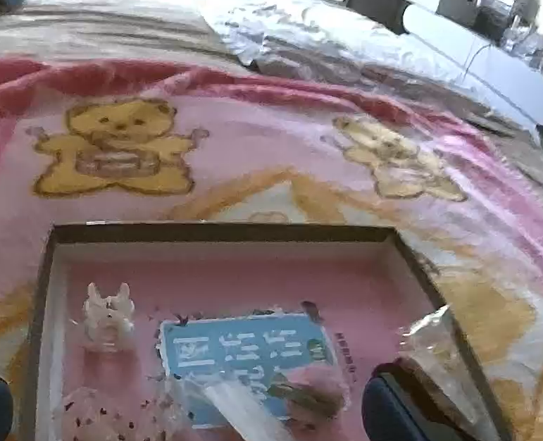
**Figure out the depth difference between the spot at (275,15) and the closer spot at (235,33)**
Roughly 0.292 meters.

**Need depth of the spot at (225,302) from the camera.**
Roughly 0.322 meters.

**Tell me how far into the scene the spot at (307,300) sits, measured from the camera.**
Roughly 0.345 meters.

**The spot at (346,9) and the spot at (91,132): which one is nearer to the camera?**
The spot at (91,132).

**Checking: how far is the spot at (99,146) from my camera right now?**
Roughly 0.447 meters.

